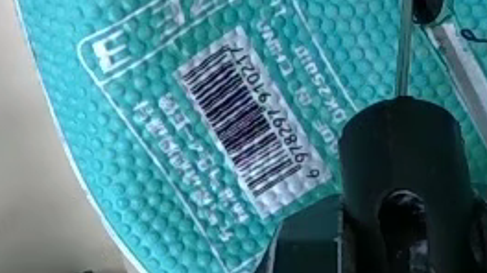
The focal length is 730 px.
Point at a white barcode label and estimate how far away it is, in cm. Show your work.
Pixel: (233, 91)
Opposite edges: (217, 143), (285, 102)
Apparent size = sqrt((285 - 217)**2 + (143 - 102)**2) = 79 px
Actual size ~ 1.3 cm
Distance from the camera = focal length * actual size / apparent size = 730 * 1.3 / 79 = 12.0 cm
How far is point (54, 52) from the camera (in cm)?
11.6
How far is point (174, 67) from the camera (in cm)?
11.7
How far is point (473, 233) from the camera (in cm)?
8.8
